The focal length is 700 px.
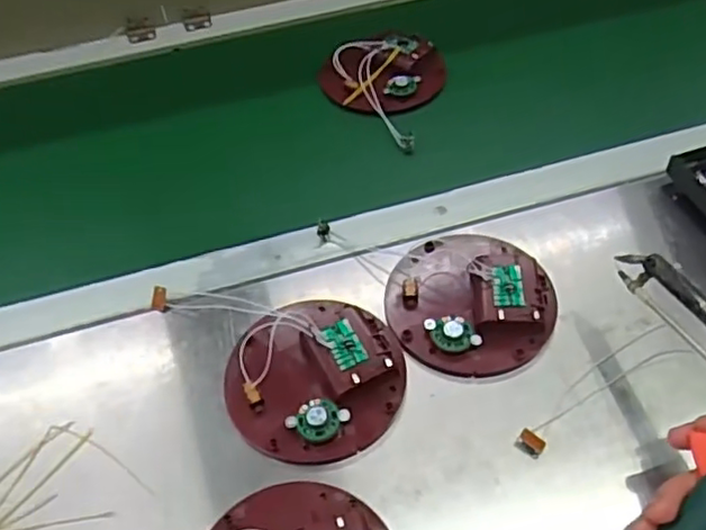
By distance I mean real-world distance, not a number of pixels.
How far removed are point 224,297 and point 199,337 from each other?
0.038m

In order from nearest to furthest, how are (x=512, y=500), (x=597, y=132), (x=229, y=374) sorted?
(x=512, y=500)
(x=229, y=374)
(x=597, y=132)

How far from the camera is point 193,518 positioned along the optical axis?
430mm

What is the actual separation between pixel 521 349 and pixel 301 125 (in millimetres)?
819

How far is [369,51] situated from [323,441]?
1.370 ft

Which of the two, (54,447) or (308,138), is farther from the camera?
(308,138)

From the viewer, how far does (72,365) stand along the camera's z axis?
20.17 inches

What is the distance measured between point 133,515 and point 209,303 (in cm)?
16.1

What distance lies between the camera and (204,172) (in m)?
1.234

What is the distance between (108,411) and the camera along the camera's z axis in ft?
1.596

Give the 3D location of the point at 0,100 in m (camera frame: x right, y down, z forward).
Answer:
(-0.500, -0.233, 1.007)

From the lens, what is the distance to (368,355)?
18.72 inches

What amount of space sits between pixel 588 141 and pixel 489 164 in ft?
0.575

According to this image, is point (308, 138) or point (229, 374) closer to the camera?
point (229, 374)

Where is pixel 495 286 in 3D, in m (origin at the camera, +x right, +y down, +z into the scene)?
(0.102, 0.015, 0.506)

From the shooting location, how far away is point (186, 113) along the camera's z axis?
1.177 metres

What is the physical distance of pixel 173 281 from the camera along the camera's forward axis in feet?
1.788

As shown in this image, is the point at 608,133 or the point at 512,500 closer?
the point at 512,500

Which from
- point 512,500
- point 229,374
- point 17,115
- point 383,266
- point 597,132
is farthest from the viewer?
point 597,132

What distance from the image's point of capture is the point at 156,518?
0.433 metres

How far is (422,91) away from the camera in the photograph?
68.8cm

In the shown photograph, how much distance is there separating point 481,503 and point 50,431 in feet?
0.949

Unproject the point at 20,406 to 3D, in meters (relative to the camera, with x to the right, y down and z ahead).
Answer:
(-0.231, 0.098, 0.492)
